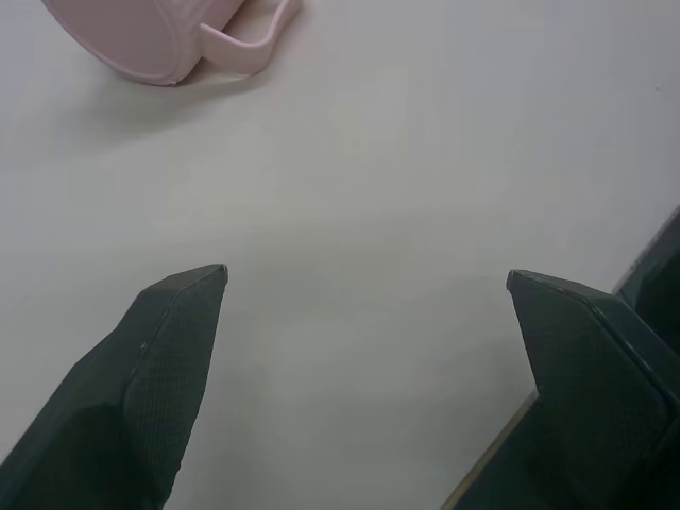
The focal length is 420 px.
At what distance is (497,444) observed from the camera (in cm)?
9.8

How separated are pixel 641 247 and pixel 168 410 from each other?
135 mm

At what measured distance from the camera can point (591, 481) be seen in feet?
0.215

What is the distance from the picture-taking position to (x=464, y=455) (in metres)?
0.098

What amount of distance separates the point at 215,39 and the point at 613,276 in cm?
15.9

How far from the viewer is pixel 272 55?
0.183m

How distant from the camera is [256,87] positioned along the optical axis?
0.575 ft

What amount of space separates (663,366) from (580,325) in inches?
0.55

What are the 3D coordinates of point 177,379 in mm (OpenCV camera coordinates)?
(-27, 21, 71)

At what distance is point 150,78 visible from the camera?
170mm

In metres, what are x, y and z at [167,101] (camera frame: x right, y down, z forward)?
(-0.074, -0.066, 0.178)

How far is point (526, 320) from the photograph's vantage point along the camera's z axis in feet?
0.301

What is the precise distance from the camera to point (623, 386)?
0.061 metres

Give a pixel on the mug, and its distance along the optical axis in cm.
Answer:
(169, 41), 15.0 cm

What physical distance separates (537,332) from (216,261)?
3.58 inches
